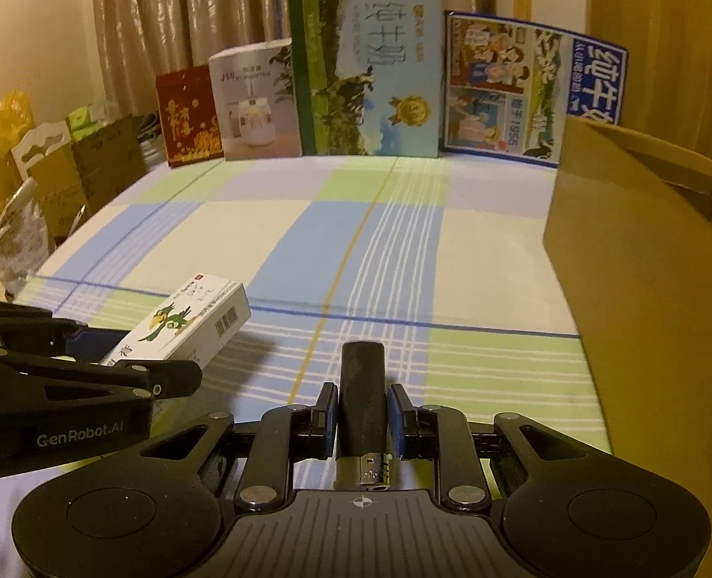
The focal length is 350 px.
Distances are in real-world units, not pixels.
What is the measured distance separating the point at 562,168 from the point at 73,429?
0.336 meters

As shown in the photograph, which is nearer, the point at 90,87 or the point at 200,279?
the point at 200,279

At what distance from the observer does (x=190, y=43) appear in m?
1.149

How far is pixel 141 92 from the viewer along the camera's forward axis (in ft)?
4.438

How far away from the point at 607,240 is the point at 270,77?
0.466 meters

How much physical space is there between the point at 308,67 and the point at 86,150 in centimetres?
90.6

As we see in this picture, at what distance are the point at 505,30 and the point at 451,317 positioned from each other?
1.397 ft

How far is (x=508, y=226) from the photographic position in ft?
1.098

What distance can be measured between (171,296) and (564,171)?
0.990 feet

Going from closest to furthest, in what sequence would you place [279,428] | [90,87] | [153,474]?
1. [153,474]
2. [279,428]
3. [90,87]

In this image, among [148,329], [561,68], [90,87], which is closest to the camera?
[148,329]

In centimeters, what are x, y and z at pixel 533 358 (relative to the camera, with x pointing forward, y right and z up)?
(20.9, 11.5, -4.4)

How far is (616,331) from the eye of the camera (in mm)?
163

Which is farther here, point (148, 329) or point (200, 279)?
point (200, 279)

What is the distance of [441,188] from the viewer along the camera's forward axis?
405mm

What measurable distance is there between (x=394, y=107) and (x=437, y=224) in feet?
0.718

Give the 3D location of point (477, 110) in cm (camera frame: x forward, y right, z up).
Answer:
(45.7, 17.7, 26.5)

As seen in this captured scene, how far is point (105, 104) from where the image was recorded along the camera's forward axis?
1010 mm

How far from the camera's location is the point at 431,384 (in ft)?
0.658

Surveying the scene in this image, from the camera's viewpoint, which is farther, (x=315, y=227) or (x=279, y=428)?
(x=315, y=227)

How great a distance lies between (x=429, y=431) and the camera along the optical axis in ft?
0.310

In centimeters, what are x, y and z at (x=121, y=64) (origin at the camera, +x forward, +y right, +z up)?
(124.9, -118.2, 115.5)

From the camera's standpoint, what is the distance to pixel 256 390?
8.03 inches
